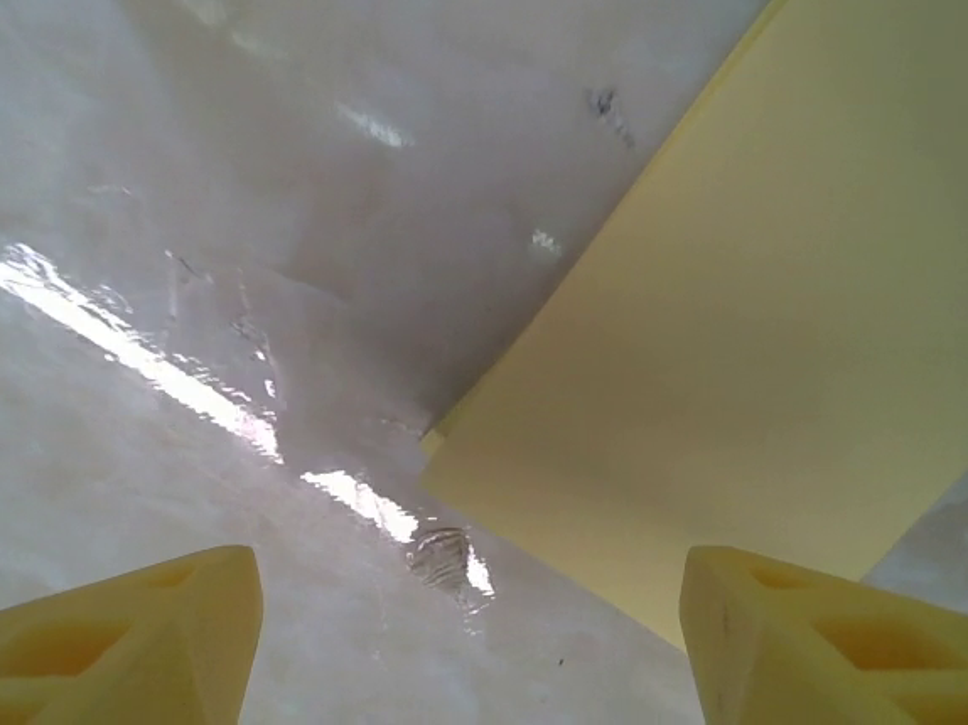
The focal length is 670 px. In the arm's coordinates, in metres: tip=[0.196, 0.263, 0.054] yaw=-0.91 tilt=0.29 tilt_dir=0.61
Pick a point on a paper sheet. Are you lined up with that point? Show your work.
Paper sheet: pixel (763, 370)
Going straight down, the gripper lands at: (468, 470)
Error right in the picture ≈ 0.059 m
Error up in the picture ≈ 0.020 m
Picture right, in the arm's axes = (cos(yaw), sin(yaw)) = (cos(-0.91), sin(-0.91)) = (0.614, -0.790)
Picture up, in the arm's axes = (-sin(yaw), cos(yaw)) = (0.790, 0.614)
Move = error right × picture right + error up × picture up = 0.059 × (0.614, -0.790) + 0.020 × (0.790, 0.614) = (0.052, -0.034) m
Goal = tip + move = (0.196, 0.263) + (0.052, -0.034) = (0.248, 0.229) m
Length of the move = √(0.052² + (-0.034)²) = 0.062 m
Lined up (within 0.02 m)? 0.062 ≥ 0.02, so no
